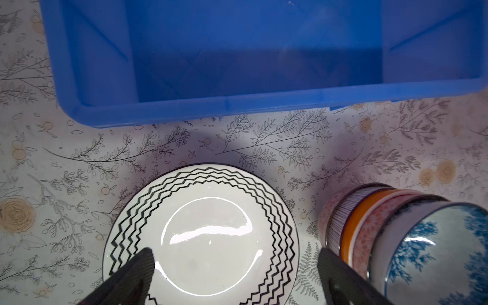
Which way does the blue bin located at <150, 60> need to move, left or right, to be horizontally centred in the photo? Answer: right
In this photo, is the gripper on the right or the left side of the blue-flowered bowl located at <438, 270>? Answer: left
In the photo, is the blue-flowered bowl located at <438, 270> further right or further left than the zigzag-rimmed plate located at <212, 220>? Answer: right
